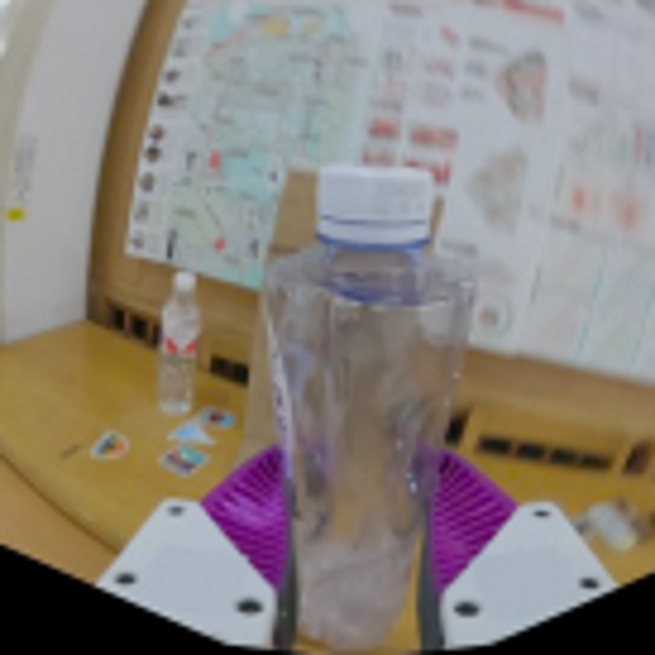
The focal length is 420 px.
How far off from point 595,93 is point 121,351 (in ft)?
3.449

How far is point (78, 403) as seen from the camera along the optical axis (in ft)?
1.922

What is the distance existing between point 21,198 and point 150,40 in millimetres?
491

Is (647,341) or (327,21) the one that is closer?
(647,341)

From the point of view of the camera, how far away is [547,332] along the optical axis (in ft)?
2.172

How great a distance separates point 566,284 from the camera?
63.6 cm

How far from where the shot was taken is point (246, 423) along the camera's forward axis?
2.060 ft

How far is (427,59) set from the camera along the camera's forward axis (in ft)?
2.027

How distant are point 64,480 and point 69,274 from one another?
0.569 meters

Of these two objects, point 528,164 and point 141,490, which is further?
point 528,164

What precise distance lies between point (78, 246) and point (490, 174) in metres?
0.876

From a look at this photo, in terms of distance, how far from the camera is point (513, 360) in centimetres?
70.7

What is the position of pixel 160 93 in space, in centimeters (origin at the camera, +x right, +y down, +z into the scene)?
(-38.8, -50.9, 77.6)

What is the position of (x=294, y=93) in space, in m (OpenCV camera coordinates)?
(-0.070, -0.438, 0.702)

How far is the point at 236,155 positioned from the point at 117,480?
0.619 metres

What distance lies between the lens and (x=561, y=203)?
610 millimetres

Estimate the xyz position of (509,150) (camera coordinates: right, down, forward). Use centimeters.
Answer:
(30.7, -29.6, 61.6)

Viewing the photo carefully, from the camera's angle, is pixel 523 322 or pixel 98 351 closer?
pixel 523 322

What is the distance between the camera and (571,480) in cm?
62.8

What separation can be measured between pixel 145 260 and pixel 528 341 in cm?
81.5

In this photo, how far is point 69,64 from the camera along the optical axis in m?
0.588
